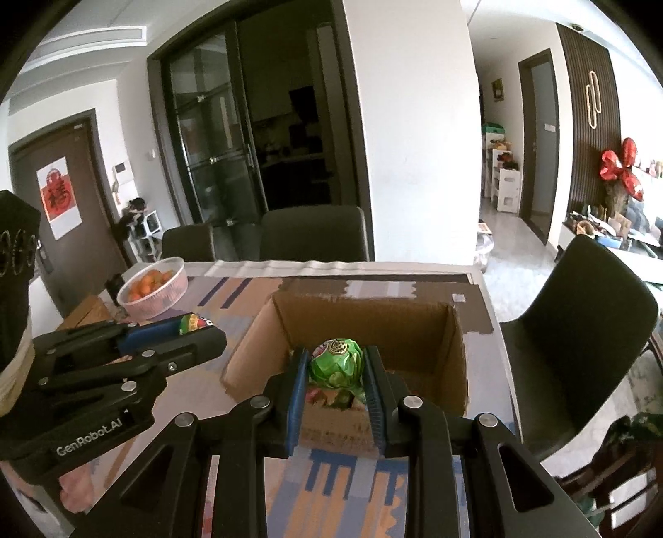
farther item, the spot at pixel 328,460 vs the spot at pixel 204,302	spot at pixel 204,302
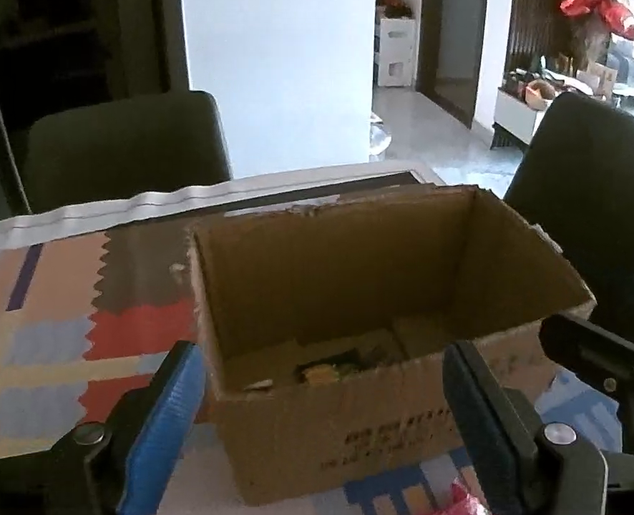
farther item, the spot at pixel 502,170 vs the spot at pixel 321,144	spot at pixel 502,170
